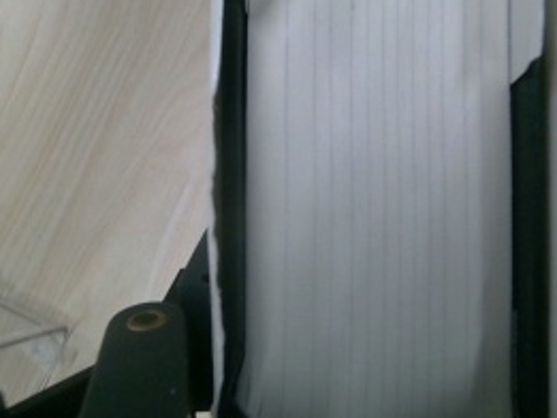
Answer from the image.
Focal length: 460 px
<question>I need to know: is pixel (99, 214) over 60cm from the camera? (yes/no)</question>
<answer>No.</answer>
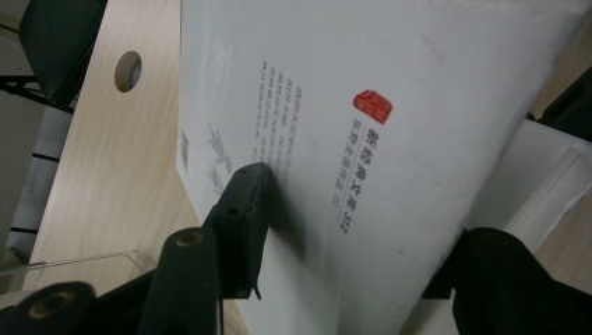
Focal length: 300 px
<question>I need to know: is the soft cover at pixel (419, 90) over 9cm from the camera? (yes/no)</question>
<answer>No.</answer>
